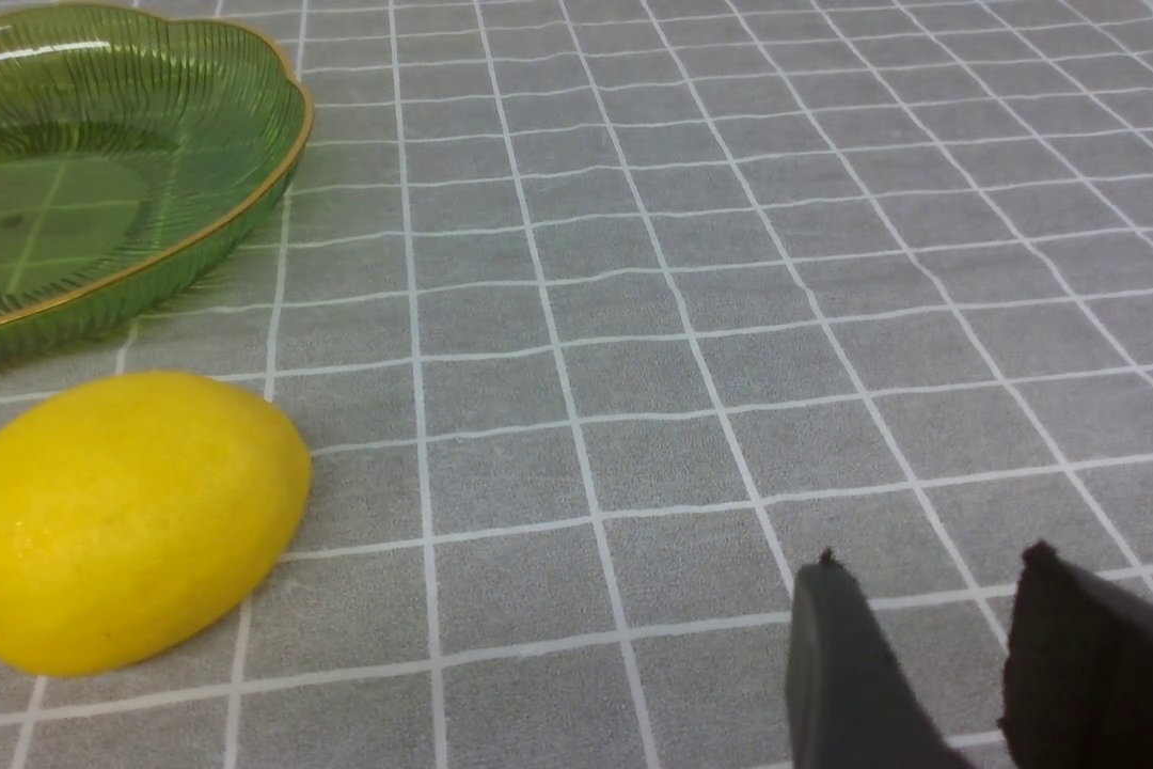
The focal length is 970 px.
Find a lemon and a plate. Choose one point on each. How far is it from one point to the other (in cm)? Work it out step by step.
Lemon: pixel (122, 508), depth ≈ 21.3 cm
Plate: pixel (83, 131), depth ≈ 43.9 cm
Gap across the image ≈ 18.8 cm
Depth gap = 43.9 − 21.3 = 22.6 cm
Total distance = √(gap across the image² + depth gap²) = √(18.8² + 22.6²) = 29.4 cm
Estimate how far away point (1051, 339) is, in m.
0.338
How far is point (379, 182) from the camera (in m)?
0.413
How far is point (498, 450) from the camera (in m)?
0.296
